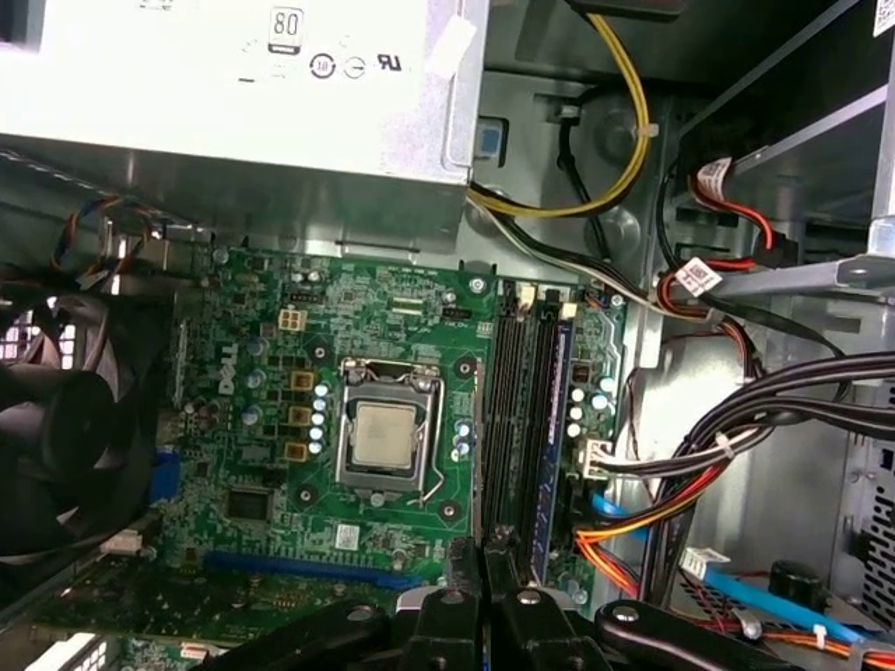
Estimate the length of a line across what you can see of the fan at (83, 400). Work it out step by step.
True size ≈ 9.1 cm
Edges: (83, 294), (83, 547)
Size in pixels = 547 - 294 = 253 px
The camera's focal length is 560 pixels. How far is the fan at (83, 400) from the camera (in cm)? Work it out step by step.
Depth = focal length × true size / size in pixels = 560 × 9.1 / 253 = 20.1 cm
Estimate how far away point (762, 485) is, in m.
0.311
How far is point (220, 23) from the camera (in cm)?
14.1
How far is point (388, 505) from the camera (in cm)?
28.9
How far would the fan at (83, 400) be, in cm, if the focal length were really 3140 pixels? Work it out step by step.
Depth = focal length × true size / size in pixels = 3140 × 9.1 / 253 = 112.9 cm
